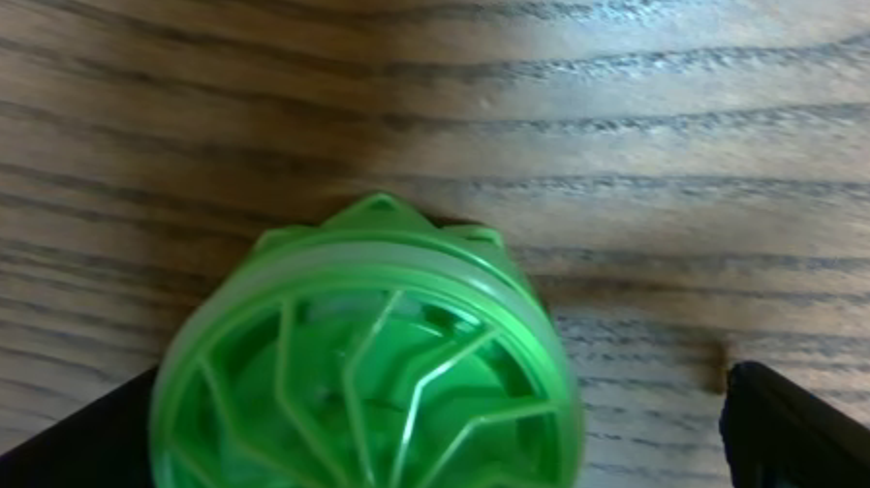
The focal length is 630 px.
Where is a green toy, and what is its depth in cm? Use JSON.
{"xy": [367, 384], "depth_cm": 7.3}
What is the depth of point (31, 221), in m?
0.090
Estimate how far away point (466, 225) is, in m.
0.093
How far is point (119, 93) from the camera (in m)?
0.086
